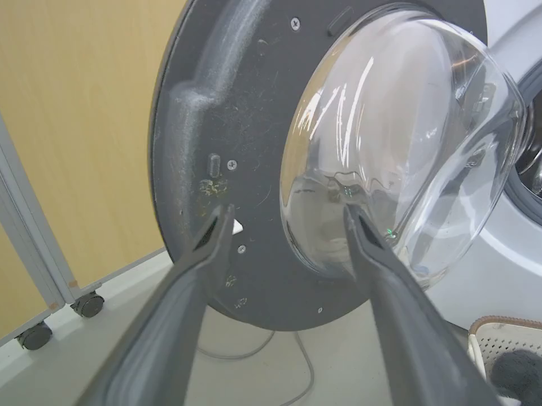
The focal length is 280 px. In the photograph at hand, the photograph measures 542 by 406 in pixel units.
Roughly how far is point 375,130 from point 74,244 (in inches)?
30.11

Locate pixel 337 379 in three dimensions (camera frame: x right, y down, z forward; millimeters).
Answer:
(139, 373, 571)

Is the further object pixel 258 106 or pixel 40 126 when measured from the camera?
pixel 40 126

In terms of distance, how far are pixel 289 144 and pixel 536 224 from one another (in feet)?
1.680

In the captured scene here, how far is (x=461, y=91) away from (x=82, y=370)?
85.3 centimetres

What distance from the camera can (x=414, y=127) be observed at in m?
0.223

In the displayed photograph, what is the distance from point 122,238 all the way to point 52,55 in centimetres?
45.6

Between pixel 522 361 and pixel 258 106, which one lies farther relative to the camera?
pixel 522 361

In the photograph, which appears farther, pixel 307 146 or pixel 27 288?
pixel 27 288

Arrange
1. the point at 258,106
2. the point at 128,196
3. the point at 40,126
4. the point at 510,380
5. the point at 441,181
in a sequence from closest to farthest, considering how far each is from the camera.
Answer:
1. the point at 258,106
2. the point at 441,181
3. the point at 510,380
4. the point at 40,126
5. the point at 128,196

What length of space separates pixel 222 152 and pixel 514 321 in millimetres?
612

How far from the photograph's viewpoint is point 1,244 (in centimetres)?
59.7

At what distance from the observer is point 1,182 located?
566 millimetres

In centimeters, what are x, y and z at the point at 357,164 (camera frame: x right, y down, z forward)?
(6.9, -3.1, 21.6)

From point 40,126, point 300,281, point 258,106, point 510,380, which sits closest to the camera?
point 258,106

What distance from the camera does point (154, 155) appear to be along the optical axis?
19.3 cm

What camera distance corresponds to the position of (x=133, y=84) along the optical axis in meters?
0.674

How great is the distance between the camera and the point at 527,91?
377 millimetres

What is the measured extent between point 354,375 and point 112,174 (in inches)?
28.83

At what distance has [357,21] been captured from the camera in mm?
214

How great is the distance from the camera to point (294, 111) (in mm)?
219

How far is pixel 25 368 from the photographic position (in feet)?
2.092

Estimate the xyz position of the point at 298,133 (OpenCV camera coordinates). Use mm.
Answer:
(23, -56, 221)
